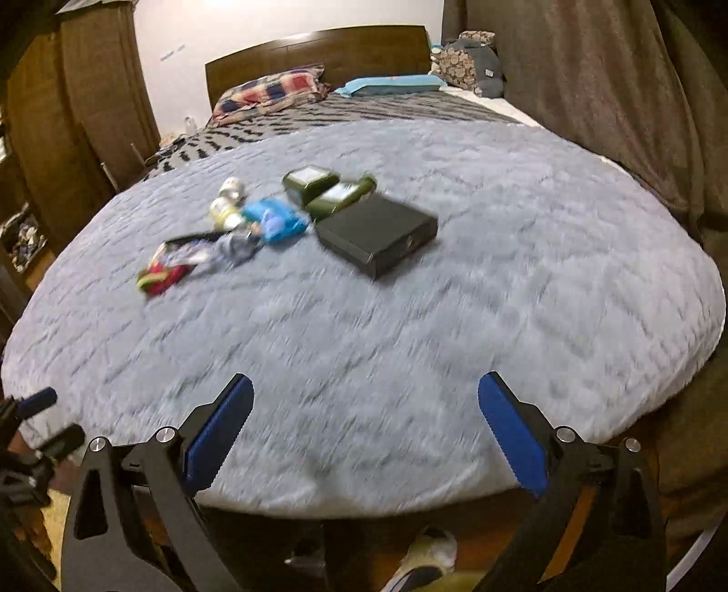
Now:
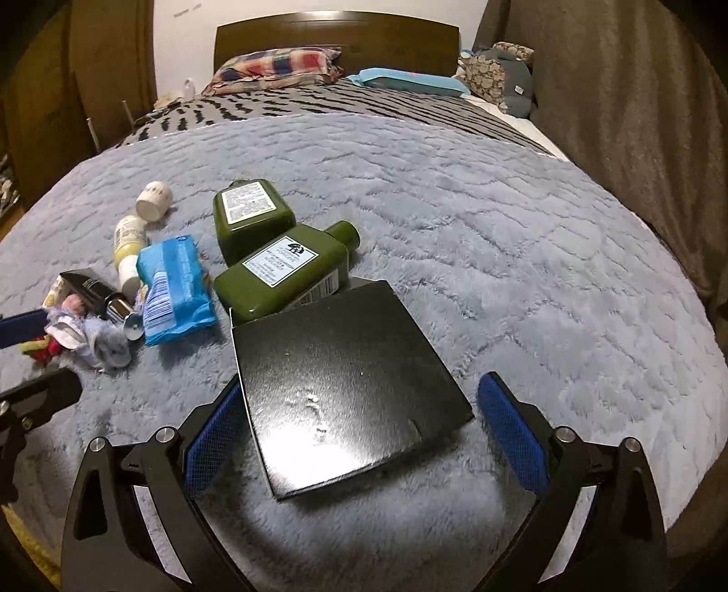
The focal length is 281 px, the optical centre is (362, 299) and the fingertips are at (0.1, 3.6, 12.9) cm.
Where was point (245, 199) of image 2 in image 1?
[308, 173]
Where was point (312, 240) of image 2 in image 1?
[354, 182]
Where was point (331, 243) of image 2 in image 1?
[363, 182]
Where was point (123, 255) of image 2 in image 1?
[227, 215]
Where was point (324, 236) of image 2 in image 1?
[359, 180]
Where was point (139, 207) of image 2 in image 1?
[224, 194]
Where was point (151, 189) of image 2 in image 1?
[230, 181]
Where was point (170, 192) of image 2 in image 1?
[243, 184]
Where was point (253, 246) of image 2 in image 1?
[321, 191]
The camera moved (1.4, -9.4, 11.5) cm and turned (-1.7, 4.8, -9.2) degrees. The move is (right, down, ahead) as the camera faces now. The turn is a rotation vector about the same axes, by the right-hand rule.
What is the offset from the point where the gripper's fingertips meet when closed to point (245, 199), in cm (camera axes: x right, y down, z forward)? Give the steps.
Match in image 1: (308, 173)
Lens distortion: too large to triangulate
Estimated depth ≈ 16.6 cm
Right of the camera ≈ -7.8 cm
Down from the camera ≈ -6.6 cm
Offset = (right, down, depth) − fingertips = (-7.8, -6.6, 16.6) − (0.1, 3.6, 12.9) = (-7.9, -10.2, 3.7) cm
Would closing now pinch that exact spot? no
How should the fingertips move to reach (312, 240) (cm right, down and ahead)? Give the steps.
Match in image 1: (354, 182)
Lens distortion: too large to triangulate
Estimated depth ≈ 14.0 cm
Right of the camera = (x − centre x) × depth ÷ focal length = (312 − 362) × 14.0 ÷ 281 = -2.5 cm
Down from the camera = (y − centre y) × depth ÷ focal length = (240 − 299) × 14.0 ÷ 281 = -2.9 cm
Offset = (right, down, depth) − fingertips = (-2.5, -2.9, 14.0) − (0.1, 3.6, 12.9) = (-2.6, -6.5, 1.1) cm
Would closing now pinch that exact spot? no
